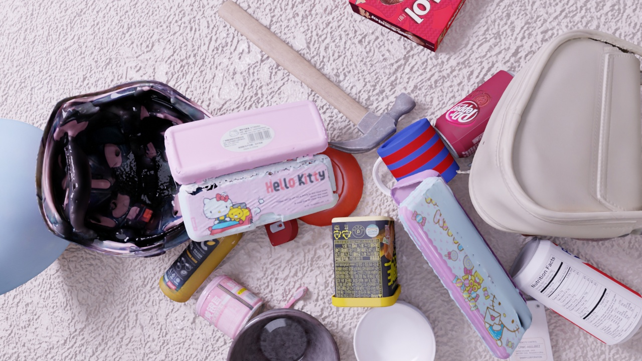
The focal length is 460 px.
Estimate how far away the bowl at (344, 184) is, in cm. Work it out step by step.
Opposite edges: (346, 152), (320, 226)
True span ≈ 11.0 cm
Apparent span = √((346 − 320)² + (226 − 152)²) = 78 px
Distance = focal length × true span / apparent span = 460 × 11.0 / 78 = 64.9 cm
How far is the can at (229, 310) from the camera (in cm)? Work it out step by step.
Opposite edges: (208, 283), (255, 316)
True span ≈ 8.1 cm
Apparent span = √((255 − 208)² + (316 − 283)²) = 57 px
Distance = focal length × true span / apparent span = 460 × 8.1 / 57 = 65.4 cm
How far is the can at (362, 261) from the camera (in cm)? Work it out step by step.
Opposite edges: (366, 216), (366, 307)
True span ≈ 11.4 cm
Apparent span = 307 − 216 = 91 px
Distance = focal length × true span / apparent span = 460 × 11.4 / 91 = 57.6 cm
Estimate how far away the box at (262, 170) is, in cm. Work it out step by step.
Opposite edges: (171, 174), (327, 137)
True span ≈ 20.1 cm
Apparent span = √((327 − 171)² + (174 − 137)²) = 160 px
Distance = focal length × true span / apparent span = 460 × 20.1 / 160 = 57.8 cm
